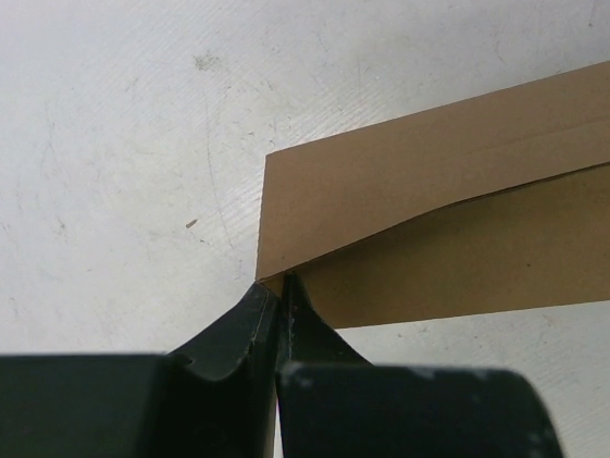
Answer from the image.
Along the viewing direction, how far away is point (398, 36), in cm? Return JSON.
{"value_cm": 30.7}
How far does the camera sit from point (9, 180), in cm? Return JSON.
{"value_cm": 38.0}
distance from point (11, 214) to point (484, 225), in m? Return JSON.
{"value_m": 0.403}
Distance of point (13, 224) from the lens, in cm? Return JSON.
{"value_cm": 38.7}
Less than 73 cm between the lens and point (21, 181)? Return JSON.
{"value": true}
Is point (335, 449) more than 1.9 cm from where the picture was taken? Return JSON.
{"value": true}
